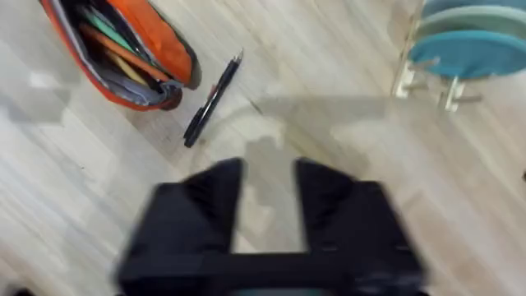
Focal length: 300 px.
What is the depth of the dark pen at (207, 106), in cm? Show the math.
Real span ~ 13.5 cm
Edges: (185, 145), (237, 54)
Apparent span = sqrt((237 - 185)**2 + (145 - 54)**2) = 105 px
Depth = focal length * real span / apparent span = 300 * 13.5 / 105 = 38.6 cm
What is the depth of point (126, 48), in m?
0.352
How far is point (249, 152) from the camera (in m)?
0.400
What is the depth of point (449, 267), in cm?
42.6
